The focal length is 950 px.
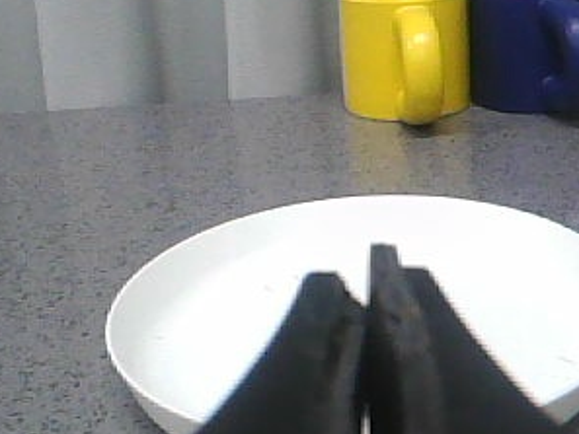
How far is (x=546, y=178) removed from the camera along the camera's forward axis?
501mm

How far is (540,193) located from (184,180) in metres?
0.201

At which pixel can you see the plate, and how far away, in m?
[517, 287], 0.378 m

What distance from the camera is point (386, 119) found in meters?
0.627

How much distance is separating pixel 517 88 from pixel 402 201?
0.215 m

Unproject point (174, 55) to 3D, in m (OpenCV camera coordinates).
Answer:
(-0.090, -0.126, 0.747)

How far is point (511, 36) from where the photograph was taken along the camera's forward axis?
59.6 cm

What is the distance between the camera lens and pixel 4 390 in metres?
0.351

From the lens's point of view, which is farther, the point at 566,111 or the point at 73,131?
the point at 73,131

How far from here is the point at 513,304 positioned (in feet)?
1.211

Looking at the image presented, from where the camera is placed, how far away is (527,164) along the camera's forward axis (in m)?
0.523

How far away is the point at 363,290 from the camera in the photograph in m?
0.400

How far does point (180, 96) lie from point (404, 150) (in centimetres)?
25.5

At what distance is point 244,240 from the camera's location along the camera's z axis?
0.426 m

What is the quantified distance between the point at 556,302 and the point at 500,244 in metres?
0.046

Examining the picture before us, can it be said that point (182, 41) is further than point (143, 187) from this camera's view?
Yes

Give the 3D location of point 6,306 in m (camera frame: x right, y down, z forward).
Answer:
(-0.117, 0.036, 0.417)

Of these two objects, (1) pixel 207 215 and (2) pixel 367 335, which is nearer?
(2) pixel 367 335
